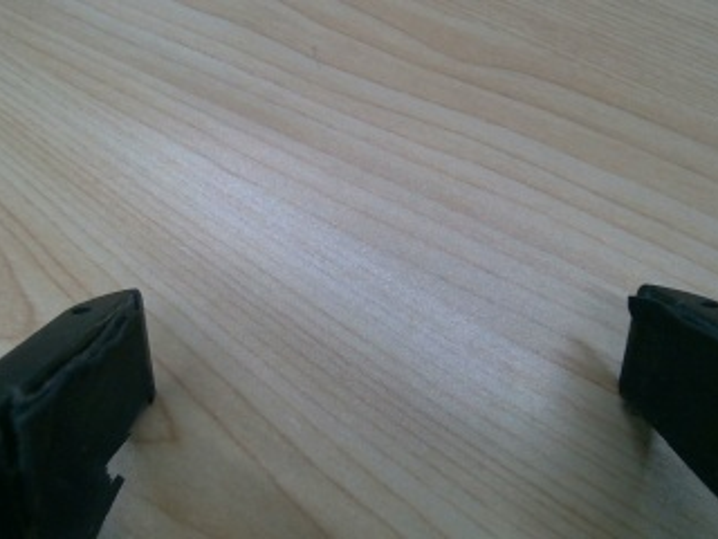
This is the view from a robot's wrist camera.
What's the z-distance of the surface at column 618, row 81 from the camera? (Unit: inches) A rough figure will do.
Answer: about 5 in
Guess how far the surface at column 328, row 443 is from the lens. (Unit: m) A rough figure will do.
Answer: about 0.09 m
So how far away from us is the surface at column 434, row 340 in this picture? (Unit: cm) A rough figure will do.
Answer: about 10 cm
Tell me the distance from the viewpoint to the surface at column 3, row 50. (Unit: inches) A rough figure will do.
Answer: about 5 in
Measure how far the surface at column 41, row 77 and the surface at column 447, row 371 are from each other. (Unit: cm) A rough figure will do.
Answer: about 13 cm
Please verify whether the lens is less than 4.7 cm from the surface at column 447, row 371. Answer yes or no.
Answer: no
